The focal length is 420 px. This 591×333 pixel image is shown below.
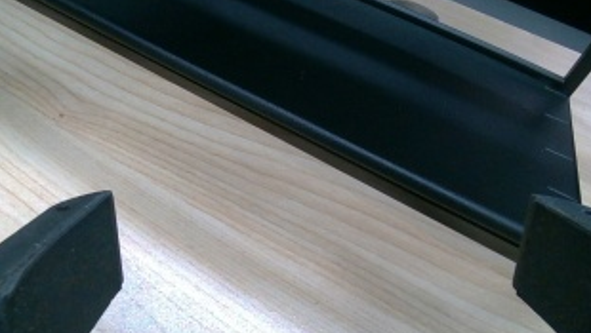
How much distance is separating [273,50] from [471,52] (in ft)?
0.676

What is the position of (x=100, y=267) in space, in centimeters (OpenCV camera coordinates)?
(-3.9, 2.0, 8.0)

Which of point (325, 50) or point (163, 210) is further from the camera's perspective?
point (325, 50)

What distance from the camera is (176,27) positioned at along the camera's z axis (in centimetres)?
30.9

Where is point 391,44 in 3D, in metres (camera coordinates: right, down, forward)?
(0.085, -0.108, 0.375)

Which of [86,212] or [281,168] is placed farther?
[281,168]

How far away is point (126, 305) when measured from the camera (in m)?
0.167

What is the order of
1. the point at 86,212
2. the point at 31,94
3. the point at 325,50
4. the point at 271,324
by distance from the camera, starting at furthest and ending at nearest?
the point at 325,50 > the point at 31,94 > the point at 271,324 > the point at 86,212

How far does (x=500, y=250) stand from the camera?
243mm

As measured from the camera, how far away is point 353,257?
0.215 metres

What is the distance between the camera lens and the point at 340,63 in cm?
32.7

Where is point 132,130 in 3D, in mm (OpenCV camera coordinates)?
(-97, -21, 242)

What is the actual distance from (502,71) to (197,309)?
0.350 m

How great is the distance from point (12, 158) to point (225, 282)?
0.421 ft

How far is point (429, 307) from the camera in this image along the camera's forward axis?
20.4 centimetres

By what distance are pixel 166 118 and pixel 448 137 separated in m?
0.188

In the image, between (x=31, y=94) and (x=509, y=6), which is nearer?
(x=31, y=94)

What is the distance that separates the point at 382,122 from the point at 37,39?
0.249 m

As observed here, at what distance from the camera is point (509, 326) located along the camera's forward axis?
20.8cm

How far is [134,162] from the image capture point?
224 mm

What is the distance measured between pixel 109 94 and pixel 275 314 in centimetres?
17.6

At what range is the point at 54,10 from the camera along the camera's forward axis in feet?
1.026

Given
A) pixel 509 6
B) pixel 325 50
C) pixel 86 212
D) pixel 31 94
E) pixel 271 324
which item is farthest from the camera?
pixel 509 6
